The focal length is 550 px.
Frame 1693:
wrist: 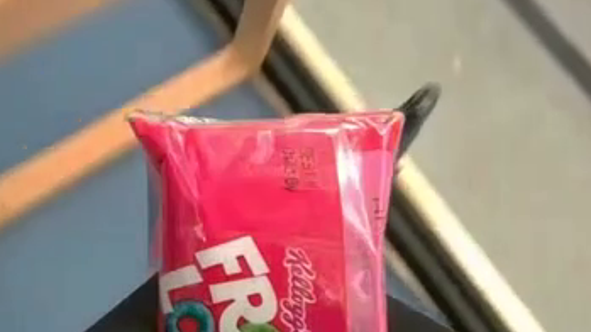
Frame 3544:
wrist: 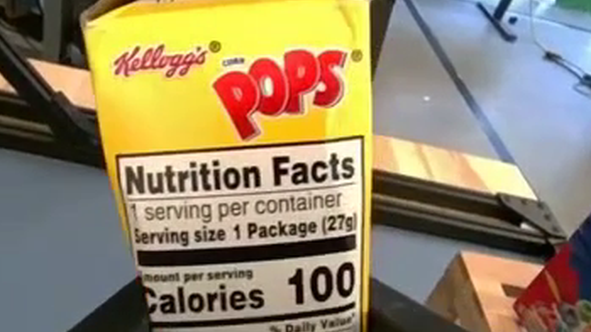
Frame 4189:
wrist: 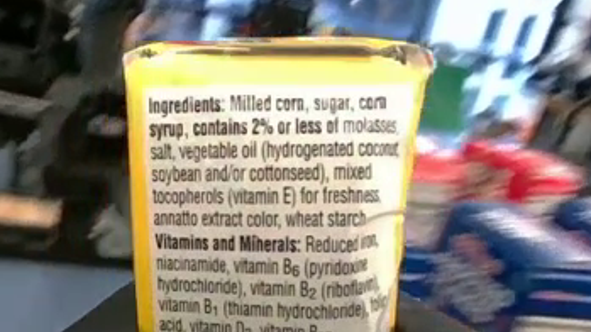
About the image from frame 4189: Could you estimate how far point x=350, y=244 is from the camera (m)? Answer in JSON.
{"answer_m": 0.072}
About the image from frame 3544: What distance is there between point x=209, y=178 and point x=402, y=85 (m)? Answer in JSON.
{"answer_m": 3.089}
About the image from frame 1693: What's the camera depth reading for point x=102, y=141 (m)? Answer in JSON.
{"answer_m": 0.297}
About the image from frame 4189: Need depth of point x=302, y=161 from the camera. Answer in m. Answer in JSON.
{"answer_m": 0.071}
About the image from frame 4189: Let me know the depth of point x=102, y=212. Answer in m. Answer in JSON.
{"answer_m": 0.682}
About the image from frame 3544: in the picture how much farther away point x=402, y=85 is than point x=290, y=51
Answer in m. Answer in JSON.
{"answer_m": 3.009}
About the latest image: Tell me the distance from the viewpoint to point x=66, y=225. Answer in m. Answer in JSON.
{"answer_m": 0.669}
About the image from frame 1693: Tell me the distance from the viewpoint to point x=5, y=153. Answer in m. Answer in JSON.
{"answer_m": 0.293}
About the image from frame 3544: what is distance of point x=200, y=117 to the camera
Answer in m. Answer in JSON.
{"answer_m": 0.074}
